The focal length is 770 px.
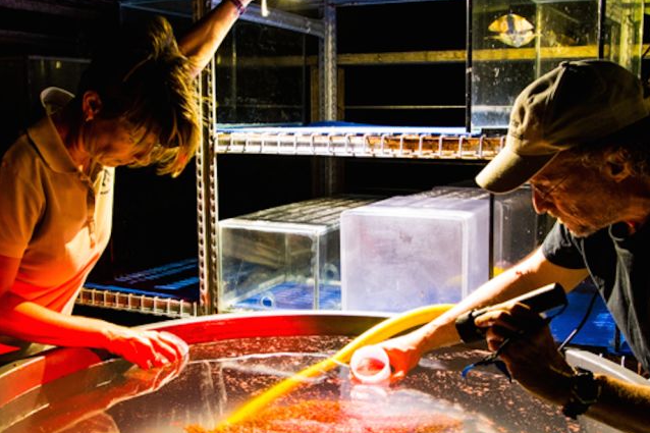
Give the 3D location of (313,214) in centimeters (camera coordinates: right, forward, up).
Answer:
(-5, 314, 1)

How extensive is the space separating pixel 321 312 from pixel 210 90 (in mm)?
964

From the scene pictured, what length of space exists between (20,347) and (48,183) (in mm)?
482

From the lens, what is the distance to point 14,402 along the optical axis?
6.06ft

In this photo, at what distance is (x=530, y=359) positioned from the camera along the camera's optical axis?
1.30m

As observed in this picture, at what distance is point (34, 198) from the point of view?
6.23 feet

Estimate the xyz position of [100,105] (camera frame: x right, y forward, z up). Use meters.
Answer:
(-0.55, 1.92, 0.27)

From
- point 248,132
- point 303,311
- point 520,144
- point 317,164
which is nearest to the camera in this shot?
point 520,144

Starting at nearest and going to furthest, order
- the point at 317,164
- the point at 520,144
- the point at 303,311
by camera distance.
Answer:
the point at 520,144
the point at 303,311
the point at 317,164

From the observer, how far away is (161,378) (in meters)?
2.12

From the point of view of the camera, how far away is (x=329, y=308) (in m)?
2.98

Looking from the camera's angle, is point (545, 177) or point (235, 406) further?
point (235, 406)

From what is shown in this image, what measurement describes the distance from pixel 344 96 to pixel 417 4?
2.03ft

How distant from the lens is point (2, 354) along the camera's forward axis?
202 cm

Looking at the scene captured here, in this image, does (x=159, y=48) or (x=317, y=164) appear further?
(x=317, y=164)

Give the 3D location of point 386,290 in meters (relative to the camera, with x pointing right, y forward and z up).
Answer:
(0.22, 2.73, -0.26)

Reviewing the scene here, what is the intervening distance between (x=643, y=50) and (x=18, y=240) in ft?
8.97

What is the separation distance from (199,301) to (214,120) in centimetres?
67

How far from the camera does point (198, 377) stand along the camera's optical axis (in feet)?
7.00

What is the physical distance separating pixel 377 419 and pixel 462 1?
265cm

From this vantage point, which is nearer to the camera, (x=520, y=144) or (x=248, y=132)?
(x=520, y=144)

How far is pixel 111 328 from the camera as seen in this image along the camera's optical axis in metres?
1.91

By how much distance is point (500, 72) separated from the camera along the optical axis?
97.7 inches
